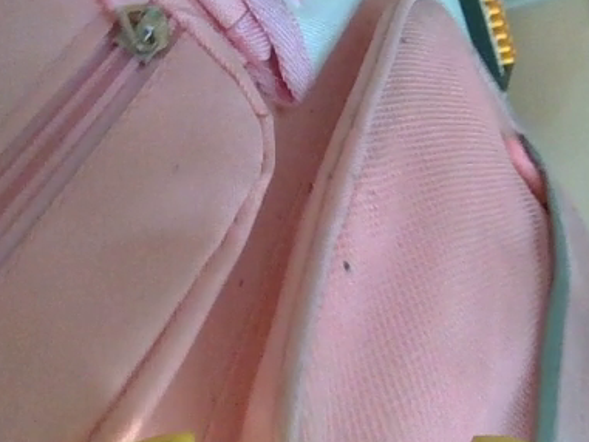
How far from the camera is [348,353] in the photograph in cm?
13.1

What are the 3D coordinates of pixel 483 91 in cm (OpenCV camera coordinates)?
(7.0, -4.8, 22.6)

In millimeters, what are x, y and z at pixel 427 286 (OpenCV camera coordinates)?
(35, 17, 158)

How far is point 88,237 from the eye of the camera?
11.7 cm

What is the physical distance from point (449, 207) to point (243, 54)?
72 mm

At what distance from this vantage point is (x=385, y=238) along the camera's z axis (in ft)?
0.494

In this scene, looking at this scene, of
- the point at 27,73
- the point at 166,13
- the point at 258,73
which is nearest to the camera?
the point at 27,73

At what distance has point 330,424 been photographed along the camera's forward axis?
0.398ft

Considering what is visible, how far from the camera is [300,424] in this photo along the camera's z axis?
115mm

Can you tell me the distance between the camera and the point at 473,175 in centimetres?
19.2

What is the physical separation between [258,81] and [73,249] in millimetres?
70

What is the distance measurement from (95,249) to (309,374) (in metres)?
0.048

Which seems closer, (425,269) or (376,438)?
(376,438)

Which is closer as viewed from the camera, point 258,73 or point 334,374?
point 334,374

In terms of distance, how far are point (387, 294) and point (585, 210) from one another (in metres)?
0.623

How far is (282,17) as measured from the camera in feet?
0.530

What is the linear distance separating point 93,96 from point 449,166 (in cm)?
10.4

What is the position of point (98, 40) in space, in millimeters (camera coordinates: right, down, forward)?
(-40, -37, 129)

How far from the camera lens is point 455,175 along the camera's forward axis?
184mm

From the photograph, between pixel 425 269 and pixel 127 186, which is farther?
pixel 425 269

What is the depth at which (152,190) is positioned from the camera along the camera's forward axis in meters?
0.127

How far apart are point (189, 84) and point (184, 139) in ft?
0.044

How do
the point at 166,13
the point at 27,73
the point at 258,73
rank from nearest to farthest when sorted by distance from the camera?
the point at 27,73, the point at 166,13, the point at 258,73
